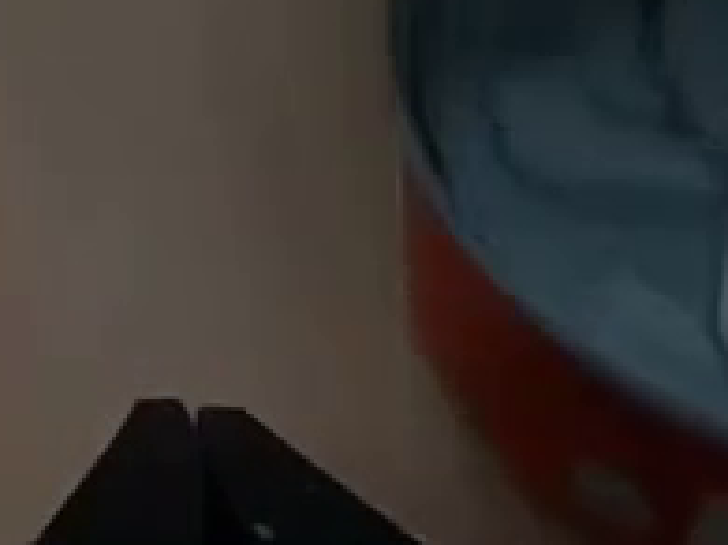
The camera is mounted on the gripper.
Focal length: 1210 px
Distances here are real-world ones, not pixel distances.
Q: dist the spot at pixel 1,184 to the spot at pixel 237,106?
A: 30 millimetres
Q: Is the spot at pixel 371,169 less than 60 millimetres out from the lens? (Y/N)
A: N
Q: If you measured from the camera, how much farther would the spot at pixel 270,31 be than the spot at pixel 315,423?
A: 29 millimetres
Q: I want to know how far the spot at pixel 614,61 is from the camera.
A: 124 millimetres
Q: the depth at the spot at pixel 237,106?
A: 144 millimetres
